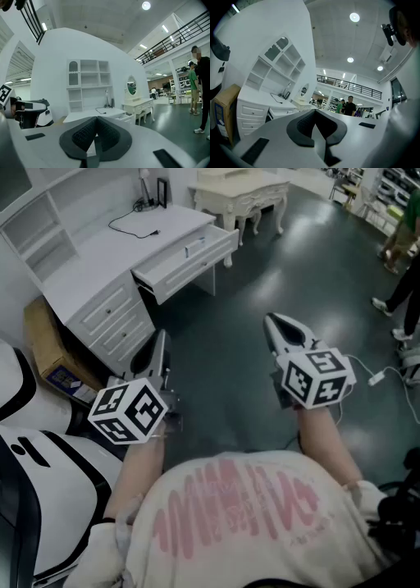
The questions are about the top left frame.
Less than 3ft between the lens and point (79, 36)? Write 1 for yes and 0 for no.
0

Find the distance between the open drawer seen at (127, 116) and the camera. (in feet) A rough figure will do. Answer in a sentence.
In this image, the depth of the open drawer seen at (127, 116) is roughly 3ft.

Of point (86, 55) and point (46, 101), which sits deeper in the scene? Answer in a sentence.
Comparing how far point (86, 55) and point (46, 101) are from the camera, the farther is point (86, 55).

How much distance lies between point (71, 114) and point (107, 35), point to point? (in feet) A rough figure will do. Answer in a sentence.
Point (71, 114) and point (107, 35) are 19ft apart.

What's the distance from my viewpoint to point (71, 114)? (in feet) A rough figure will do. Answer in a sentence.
Point (71, 114) appears at a camera distance of 3ft.

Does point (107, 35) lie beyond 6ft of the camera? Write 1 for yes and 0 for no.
1

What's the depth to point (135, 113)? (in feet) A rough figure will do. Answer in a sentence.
Seen from the camera, point (135, 113) lies at a depth of 4ft.

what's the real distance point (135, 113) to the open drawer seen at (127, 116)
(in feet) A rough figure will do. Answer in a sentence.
Measured point to point, point (135, 113) and the open drawer seen at (127, 116) are 2ft apart.

